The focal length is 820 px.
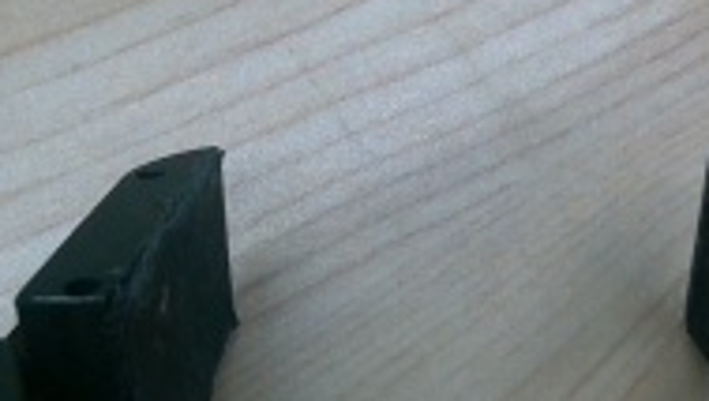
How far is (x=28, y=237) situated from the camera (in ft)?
0.378

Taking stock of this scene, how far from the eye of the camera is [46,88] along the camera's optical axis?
12.5 centimetres

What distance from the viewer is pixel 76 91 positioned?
12.5 centimetres

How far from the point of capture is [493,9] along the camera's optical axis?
129mm

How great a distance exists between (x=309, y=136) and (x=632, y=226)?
4.8 cm

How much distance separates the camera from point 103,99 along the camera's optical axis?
0.407ft

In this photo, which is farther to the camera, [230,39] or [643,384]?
[230,39]

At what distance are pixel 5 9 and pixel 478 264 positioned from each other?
0.274 feet

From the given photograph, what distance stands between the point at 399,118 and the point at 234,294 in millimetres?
35

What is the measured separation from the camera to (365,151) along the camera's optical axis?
0.119m

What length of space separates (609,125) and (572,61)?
12 mm

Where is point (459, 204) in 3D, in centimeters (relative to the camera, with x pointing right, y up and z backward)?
(1.5, -0.1, -11.5)

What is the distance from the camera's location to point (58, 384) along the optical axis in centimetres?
6.6

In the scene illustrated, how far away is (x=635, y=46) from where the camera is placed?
0.125 meters

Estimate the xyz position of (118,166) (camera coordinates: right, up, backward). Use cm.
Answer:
(-3.4, 0.5, -11.9)

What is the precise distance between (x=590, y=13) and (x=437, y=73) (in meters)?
0.027

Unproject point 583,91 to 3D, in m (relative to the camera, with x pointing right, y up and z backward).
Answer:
(0.035, 0.016, -0.122)

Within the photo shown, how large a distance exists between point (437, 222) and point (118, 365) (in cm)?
5.8

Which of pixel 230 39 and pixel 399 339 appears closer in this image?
pixel 399 339

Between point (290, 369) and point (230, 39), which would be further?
point (230, 39)

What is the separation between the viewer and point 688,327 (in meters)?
0.104
